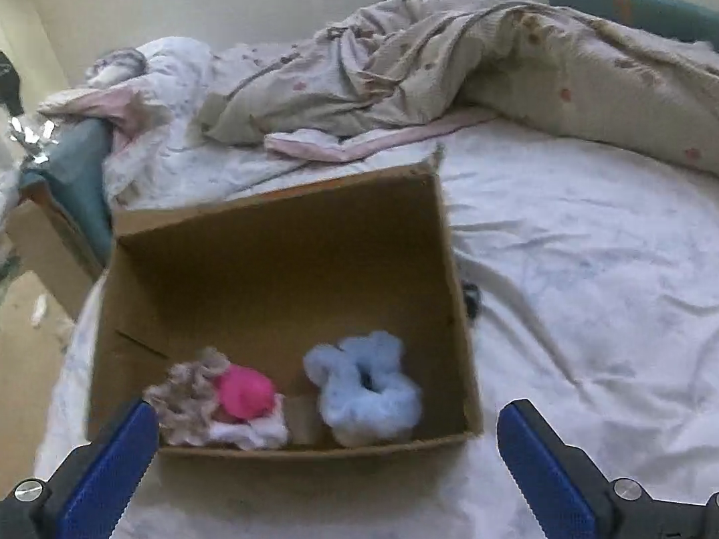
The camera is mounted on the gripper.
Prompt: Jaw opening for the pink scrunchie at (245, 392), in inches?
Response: 2.0in, roughly.

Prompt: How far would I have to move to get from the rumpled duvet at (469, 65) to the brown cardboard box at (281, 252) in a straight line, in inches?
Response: Around 20.1in.

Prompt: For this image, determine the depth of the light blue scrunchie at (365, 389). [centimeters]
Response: Its depth is about 29.6cm.

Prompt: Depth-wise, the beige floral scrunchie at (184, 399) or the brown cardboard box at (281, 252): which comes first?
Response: The beige floral scrunchie is nearer.

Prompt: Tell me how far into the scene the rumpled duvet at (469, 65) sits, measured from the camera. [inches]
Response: The camera is 24.0in from the rumpled duvet at (469, 65).

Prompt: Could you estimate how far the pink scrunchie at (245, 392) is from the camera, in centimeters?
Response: About 31.8cm.

